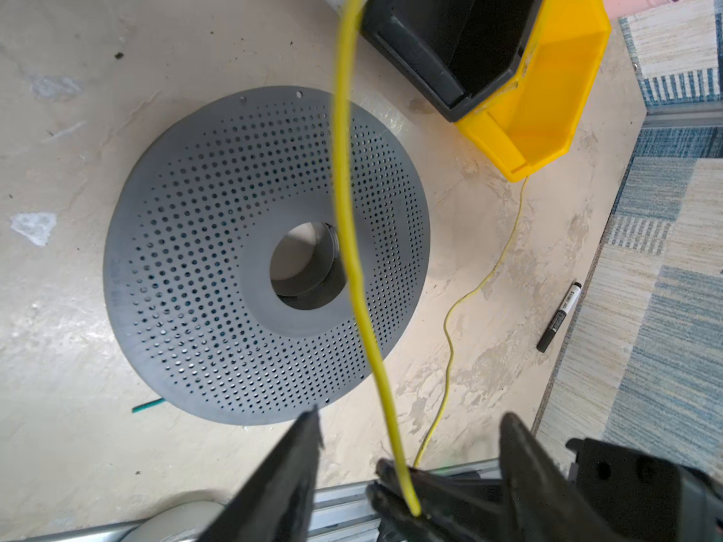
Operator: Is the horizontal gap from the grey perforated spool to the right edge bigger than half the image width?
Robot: Yes
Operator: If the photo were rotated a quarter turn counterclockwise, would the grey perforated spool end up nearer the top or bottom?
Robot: Bottom
